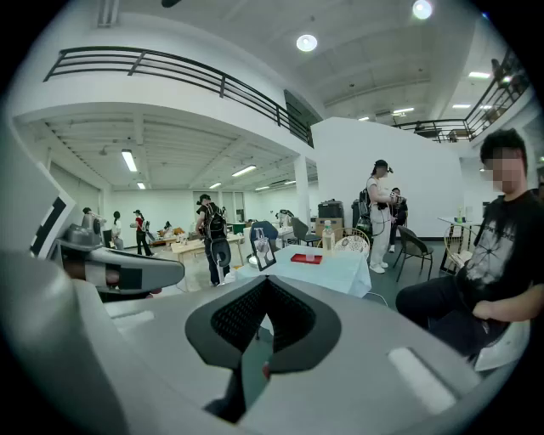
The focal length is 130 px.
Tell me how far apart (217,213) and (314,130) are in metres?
3.812

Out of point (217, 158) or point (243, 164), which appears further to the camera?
point (243, 164)

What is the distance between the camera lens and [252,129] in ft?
6.502

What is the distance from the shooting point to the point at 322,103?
15.444ft

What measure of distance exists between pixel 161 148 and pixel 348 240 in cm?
386.1

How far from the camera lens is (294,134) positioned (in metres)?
3.383

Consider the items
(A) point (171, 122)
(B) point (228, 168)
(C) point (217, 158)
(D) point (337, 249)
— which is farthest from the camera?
(B) point (228, 168)

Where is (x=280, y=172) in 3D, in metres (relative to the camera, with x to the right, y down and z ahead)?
(0.405, -1.735, 5.147)

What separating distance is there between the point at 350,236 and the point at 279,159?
3477 mm

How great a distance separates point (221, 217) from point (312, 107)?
16.903 ft

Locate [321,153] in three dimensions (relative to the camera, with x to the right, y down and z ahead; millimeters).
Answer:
(1504, -1832, 3468)

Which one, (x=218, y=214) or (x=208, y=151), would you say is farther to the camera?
(x=208, y=151)

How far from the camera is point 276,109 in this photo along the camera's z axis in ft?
8.668

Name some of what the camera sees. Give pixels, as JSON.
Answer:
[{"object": "dark-railed balcony", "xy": [171, 69]}]

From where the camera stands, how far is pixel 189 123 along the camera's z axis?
5.677ft

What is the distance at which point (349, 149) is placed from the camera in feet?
9.493

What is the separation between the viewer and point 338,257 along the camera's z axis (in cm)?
78.0

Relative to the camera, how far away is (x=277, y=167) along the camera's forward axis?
165.77 inches
